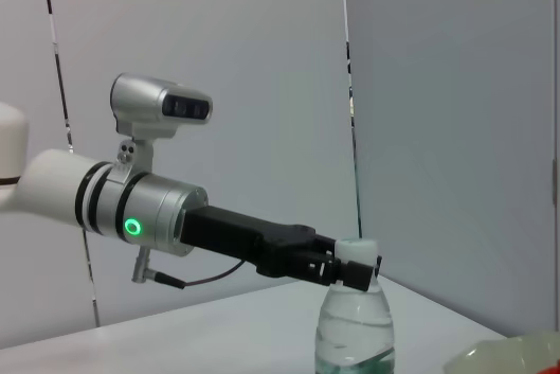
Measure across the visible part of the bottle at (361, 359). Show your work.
Actual span ≈ 5.6 cm
Edges: (315, 359), (394, 359)
Span in the image = 394 − 315 = 79 px
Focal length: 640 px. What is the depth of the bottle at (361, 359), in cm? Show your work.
Distance = focal length × actual span / span in the image = 640 × 5.6 / 79 = 45.4 cm
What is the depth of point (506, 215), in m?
0.730
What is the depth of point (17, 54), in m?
0.784
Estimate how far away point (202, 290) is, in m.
0.939
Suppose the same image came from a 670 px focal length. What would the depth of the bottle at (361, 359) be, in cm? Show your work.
Distance = focal length × actual span / span in the image = 670 × 5.6 / 79 = 47.5 cm
